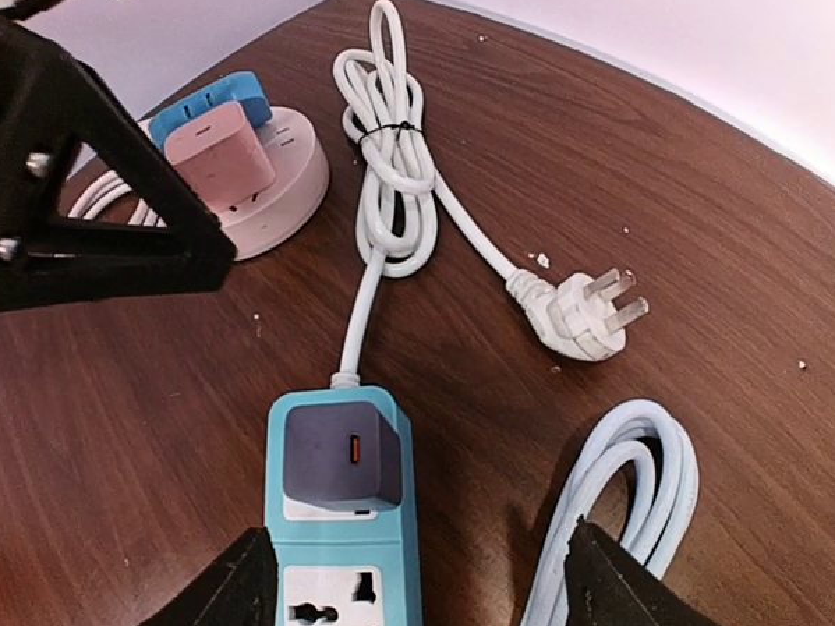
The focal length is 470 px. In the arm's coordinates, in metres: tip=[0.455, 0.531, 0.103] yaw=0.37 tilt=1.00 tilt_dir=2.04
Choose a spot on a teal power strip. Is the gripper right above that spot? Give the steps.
Teal power strip: at (392, 572)
Spot straight below the gripper: (454, 563)
Offset right in the image ~ -0.017 m
Offset up in the image ~ -0.003 m
Image right, in the arm's axes = (cos(yaw), sin(yaw)) = (cos(0.37), sin(0.37)) = (0.932, 0.362)
Image up, in the arm's axes = (-sin(yaw), cos(yaw)) = (-0.362, 0.932)
Move = offset right * image right + offset up * image up = -0.017 * (0.932, 0.362) + (-0.003) * (-0.362, 0.932) = (-0.015, -0.009) m
Goal = tip + move = (0.455, 0.531) + (-0.015, -0.009) = (0.440, 0.522) m
Distance to move = sqrt((-0.015)**2 + (-0.009)**2) = 0.017 m
Lined up (within 0.02 m)? 0.017 < 0.02, so yes
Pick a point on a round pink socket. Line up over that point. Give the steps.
Round pink socket: at (268, 177)
Spot straight below the gripper: (454, 563)
Offset right in the image ~ -0.081 m
Offset up in the image ~ 0.173 m
Image right, in the arm's axes = (cos(yaw), sin(yaw)) = (cos(0.37), sin(0.37)) = (0.932, 0.362)
Image up, in the arm's axes = (-sin(yaw), cos(yaw)) = (-0.362, 0.932)
Move = offset right * image right + offset up * image up = -0.081 * (0.932, 0.362) + 0.173 * (-0.362, 0.932) = (-0.138, 0.132) m
Goal = tip + move = (0.455, 0.531) + (-0.138, 0.132) = (0.317, 0.663) m
Distance to move = sqrt((-0.138)**2 + 0.132**2) = 0.191 m
Lined up before the move (within 0.02 m)? 0.191 >= 0.02, so no
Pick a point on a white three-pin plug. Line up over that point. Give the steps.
White three-pin plug: at (580, 306)
Spot straight below the gripper: (454, 563)
Offset right in the image ~ 0.055 m
Offset up in the image ~ 0.086 m
Image right, in the arm's axes = (cos(yaw), sin(yaw)) = (cos(0.37), sin(0.37)) = (0.932, 0.362)
Image up, in the arm's axes = (-sin(yaw), cos(yaw)) = (-0.362, 0.932)
Move = offset right * image right + offset up * image up = 0.055 * (0.932, 0.362) + 0.086 * (-0.362, 0.932) = (0.020, 0.100) m
Goal = tip + move = (0.455, 0.531) + (0.020, 0.100) = (0.475, 0.631) m
Distance to move = sqrt(0.020**2 + 0.100**2) = 0.102 m
Lined up before the move (within 0.02 m)? 0.102 >= 0.02, so no
